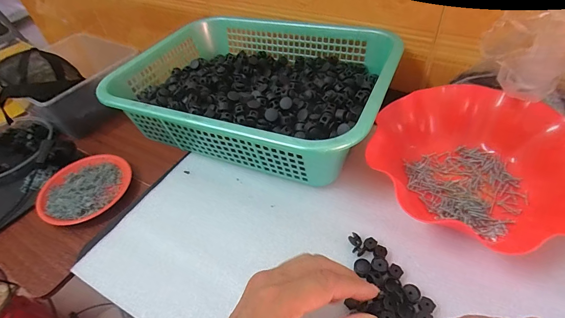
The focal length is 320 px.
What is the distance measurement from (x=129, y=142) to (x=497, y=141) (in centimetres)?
87.5

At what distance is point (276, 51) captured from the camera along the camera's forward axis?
60.1cm

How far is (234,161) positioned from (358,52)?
0.276 meters

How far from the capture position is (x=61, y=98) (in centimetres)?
80.7

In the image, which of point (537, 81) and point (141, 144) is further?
point (141, 144)

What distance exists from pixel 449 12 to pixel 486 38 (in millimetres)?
94

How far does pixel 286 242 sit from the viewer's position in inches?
14.39

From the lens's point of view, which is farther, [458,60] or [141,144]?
[141,144]

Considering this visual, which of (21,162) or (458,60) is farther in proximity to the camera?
(21,162)

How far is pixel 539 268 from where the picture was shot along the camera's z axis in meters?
0.320

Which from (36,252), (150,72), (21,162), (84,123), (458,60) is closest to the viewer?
(458,60)

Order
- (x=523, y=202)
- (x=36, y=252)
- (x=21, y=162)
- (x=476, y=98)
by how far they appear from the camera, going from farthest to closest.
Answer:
(x=21, y=162) > (x=36, y=252) > (x=476, y=98) > (x=523, y=202)

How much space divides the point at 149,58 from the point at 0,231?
51.3 centimetres

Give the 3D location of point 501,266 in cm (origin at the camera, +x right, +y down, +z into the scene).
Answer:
(22.3, 11.0, 32.7)

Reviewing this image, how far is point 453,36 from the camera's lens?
0.465 m

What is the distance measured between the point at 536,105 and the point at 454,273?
226 millimetres

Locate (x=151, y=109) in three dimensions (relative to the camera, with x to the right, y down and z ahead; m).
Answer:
(-0.161, -0.061, 0.397)

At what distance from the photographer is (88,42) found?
1.124 meters

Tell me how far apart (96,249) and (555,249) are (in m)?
0.497

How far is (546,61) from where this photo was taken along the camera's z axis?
1.193ft

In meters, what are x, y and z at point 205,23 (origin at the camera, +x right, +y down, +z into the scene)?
(-0.146, -0.255, 0.607)

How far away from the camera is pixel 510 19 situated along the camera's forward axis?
14.13 inches

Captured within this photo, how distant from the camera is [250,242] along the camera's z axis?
0.371 meters
